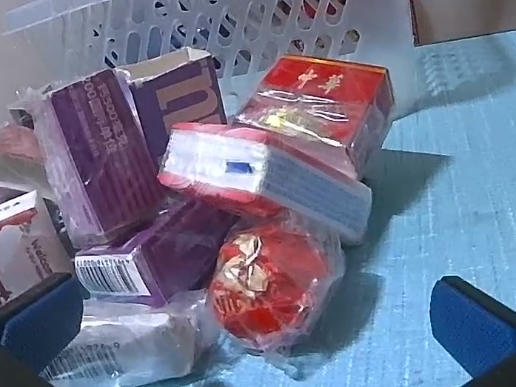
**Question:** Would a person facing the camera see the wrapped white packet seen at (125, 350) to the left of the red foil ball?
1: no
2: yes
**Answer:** 1

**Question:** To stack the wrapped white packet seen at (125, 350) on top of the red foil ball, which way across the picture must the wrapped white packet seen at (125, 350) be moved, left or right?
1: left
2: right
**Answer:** 2

